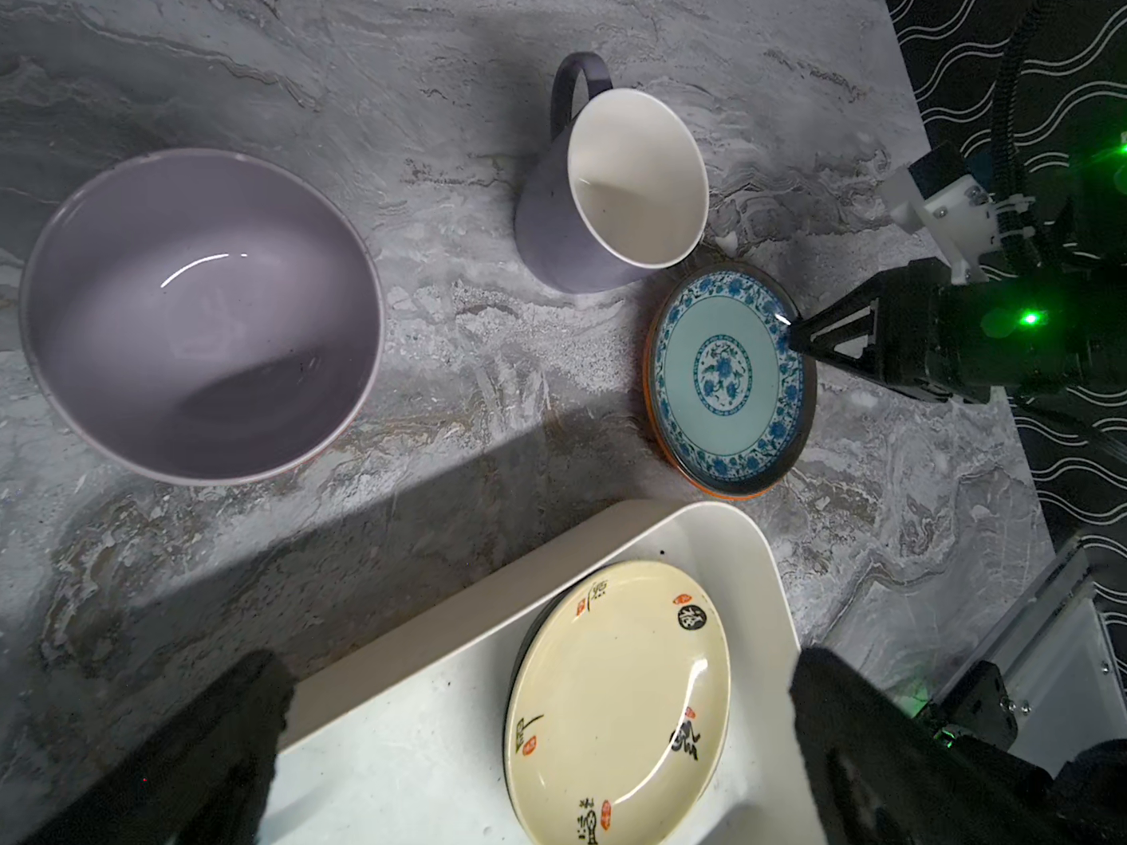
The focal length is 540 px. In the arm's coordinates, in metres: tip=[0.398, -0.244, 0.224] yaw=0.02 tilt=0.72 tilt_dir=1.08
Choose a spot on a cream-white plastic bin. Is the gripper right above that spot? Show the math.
Cream-white plastic bin: at (388, 799)
Going straight down, the gripper lands at: (380, 531)
Offset right in the image ≈ 0.009 m
Offset up in the image ≈ -0.125 m
Image right, in the arm's axes = (cos(yaw), sin(yaw)) = (cos(0.02), sin(0.02)) = (1.000, 0.020)
Image up, in the arm's axes = (-sin(yaw), cos(yaw)) = (-0.020, 1.000)
Move = offset right × image right + offset up × image up = 0.009 × (1.000, 0.020) + (-0.125) × (-0.020, 1.000) = (0.011, -0.125) m
Target = tip + move = (0.398, -0.244) + (0.011, -0.125) = (0.409, -0.369) m
Length of the move = √(0.011² + (-0.125)²) = 0.125 m
Lined up (within 0.02 m)? 0.125 ≥ 0.02, so no
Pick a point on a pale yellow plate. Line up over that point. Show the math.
Pale yellow plate: at (621, 690)
Going straight down, the gripper lands at: (380, 531)
Offset right in the image ≈ 0.144 m
Offset up in the image ≈ -0.094 m
Image right, in the arm's axes = (cos(yaw), sin(yaw)) = (cos(0.02), sin(0.02)) = (1.000, 0.020)
Image up, in the arm's axes = (-sin(yaw), cos(yaw)) = (-0.020, 1.000)
Move = offset right × image right + offset up × image up = 0.144 × (1.000, 0.020) + (-0.094) × (-0.020, 1.000) = (0.146, -0.091) m
Target = tip + move = (0.398, -0.244) + (0.146, -0.091) = (0.544, -0.335) m
Length of the move = √(0.146² + (-0.091)²) = 0.172 m
Lined up before moving (within 0.02 m)? 0.172 ≥ 0.02, so no
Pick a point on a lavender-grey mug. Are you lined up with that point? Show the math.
Lavender-grey mug: at (611, 218)
Going straight down, the gripper lands at: (380, 531)
Offset right in the image ≈ 0.140 m
Offset up in the image ≈ 0.183 m
Image right, in the arm's axes = (cos(yaw), sin(yaw)) = (cos(0.02), sin(0.02)) = (1.000, 0.020)
Image up, in the arm's axes = (-sin(yaw), cos(yaw)) = (-0.020, 1.000)
Move = offset right × image right + offset up × image up = 0.140 × (1.000, 0.020) + 0.183 × (-0.020, 1.000) = (0.136, 0.186) m
Target = tip + move = (0.398, -0.244) + (0.136, 0.186) = (0.534, -0.058) m
Length of the move = √(0.136² + 0.186²) = 0.230 m
Lined up (within 0.02 m)? 0.230 ≥ 0.02, so no
